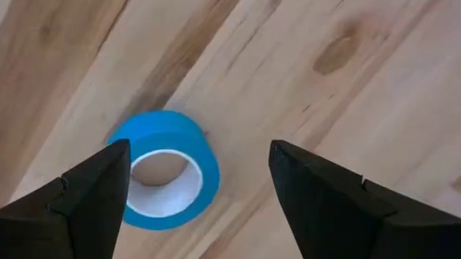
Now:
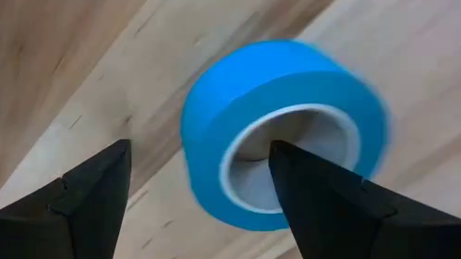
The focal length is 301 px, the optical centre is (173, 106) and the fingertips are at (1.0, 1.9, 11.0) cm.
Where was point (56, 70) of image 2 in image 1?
[23, 145]
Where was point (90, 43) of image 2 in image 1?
[40, 128]
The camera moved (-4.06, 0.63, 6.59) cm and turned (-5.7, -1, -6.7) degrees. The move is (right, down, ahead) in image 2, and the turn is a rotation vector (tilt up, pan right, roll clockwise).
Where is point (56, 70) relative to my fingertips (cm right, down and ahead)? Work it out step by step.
Same point in image 1: (23, 145)
Lens distortion: small
Corrected for the turn = (23, 145) rotated by (5.7, 1, 6.7) degrees = (28, 98)
Shift in x = 28 − 56 = -28 px
Pixels from centre = 28 − 173 = -145 px
Depth = (focal length × move right − pixels from centre × move ahead) / shift = (301 × (-4.06) − (-145) × 6.59) / (-28) = (-1222.06 − (-955.55)) / (-28) = -266.51 / (-28) = 9.5 cm
Right of the camera = (x − centre x) × depth / focal length = (56 − 173) × 9.5 / 301 = -3.7 cm
Down from the camera = (y − centre y) × depth / focal length = (70 − 106) × 9.5 / 301 = -1.1 cm
Offset = (right, down, depth) − fingertips = (-3.7, -1.1, 9.5) − (1.0, 1.9, 11.0) = (-4.7, -3.0, -1.5) cm
If I closed now, would that point be between the fingertips? no
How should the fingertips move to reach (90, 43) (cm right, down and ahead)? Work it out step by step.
Same point in image 1: (40, 128)
Lens distortion: small
Corrected for the turn = (40, 128) rotated by (5.7, 1, 6.7) degrees = (46, 83)
Shift in x = 46 − 90 = -44 px
Pixels from centre = 46 − 173 = -127 px
Depth = (focal length × move right − pixels from centre × move ahead) / shift = (301 × (-4.06) − (-127) × 6.59) / (-44) = (-1222.06 − (-836.93)) / (-44) = -385.13 / (-44) = 8.8 cm
Right of the camera = (x − centre x) × depth / focal length = (90 − 173) × 8.8 / 301 = -2.4 cm
Down from the camera = (y − centre y) × depth / focal length = (43 − 106) × 8.8 / 301 = -1.8 cm
Offset = (right, down, depth) − fingertips = (-2.4, -1.8, 8.8) − (1.0, 1.9, 11.0) = (-3.4, -3.7, -2.2) cm
If I closed now, would that point be between the fingertips? no
